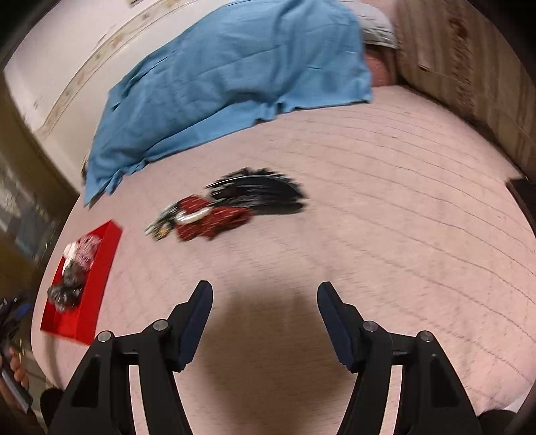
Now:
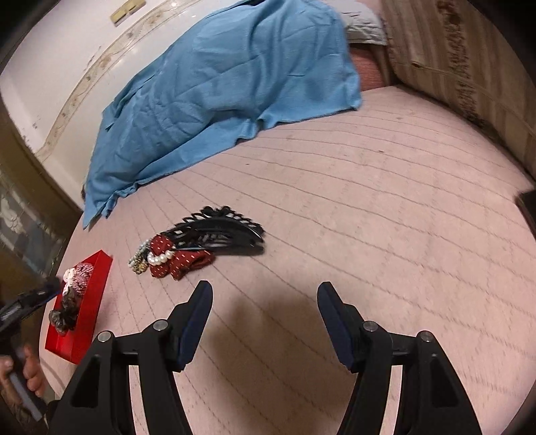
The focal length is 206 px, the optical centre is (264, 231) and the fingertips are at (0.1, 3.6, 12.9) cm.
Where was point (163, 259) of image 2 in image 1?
[198, 216]
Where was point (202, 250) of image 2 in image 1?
[242, 207]
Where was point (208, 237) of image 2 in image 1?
[249, 194]
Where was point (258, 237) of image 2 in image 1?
[300, 195]
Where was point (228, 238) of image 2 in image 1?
[270, 195]
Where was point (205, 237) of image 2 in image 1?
[246, 194]
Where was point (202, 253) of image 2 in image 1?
[242, 210]
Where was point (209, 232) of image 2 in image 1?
[251, 189]
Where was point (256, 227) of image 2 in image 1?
[297, 187]
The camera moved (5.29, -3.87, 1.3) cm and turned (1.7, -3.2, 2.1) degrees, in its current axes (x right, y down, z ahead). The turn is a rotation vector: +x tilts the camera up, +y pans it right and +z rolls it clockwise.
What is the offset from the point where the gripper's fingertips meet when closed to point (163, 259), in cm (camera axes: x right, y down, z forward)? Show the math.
In image 1: (198, 216)
Lens distortion: too large to triangulate
Depth ≈ 21.4 cm
Right of the camera ≈ -11.6 cm
Down from the camera ≈ 3.2 cm
Offset = (right, down, depth) - fingertips = (-11.6, 3.2, 21.4) - (0.1, 3.6, 12.9) = (-11.7, -0.4, 8.5) cm
Between the fingers? no
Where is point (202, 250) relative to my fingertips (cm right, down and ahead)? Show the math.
In image 1: (242, 207)
Lens distortion: small
Corrected for the turn = (242, 207) rotated by (-1.7, 3.2, -2.1) degrees = (253, 214)
Shift in x = 253 - 202 = 51 px
Pixels from centre = 253 - 264 = -11 px
Depth = (focal length * move right - pixels from centre * move ahead) / shift = (206 * 5.29 - (-11) * 1.3) / 51 = (1089.74 - (-14.3)) / 51 = 1104.04 / 51 = 21.6 cm
Right of the camera ≈ -6.8 cm
Down from the camera ≈ 2.1 cm
Offset = (right, down, depth) - fingertips = (-6.8, 2.1, 21.6) - (0.1, 3.6, 12.9) = (-6.9, -1.5, 8.7) cm
Between the fingers? no
